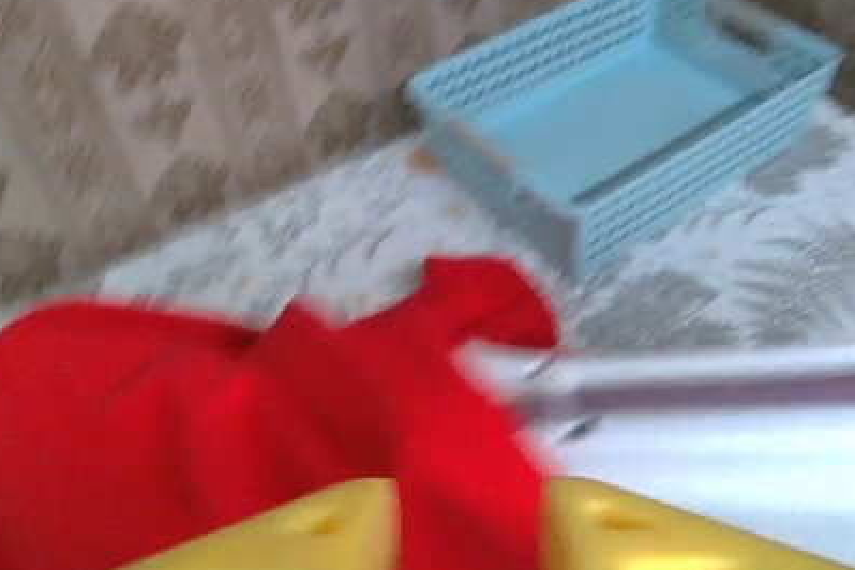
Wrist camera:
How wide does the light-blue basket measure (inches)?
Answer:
Looks like 11.8in.
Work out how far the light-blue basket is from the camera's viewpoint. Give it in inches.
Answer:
Roughly 29.9in.
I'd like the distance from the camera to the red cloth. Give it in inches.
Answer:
It's 11.3in away.
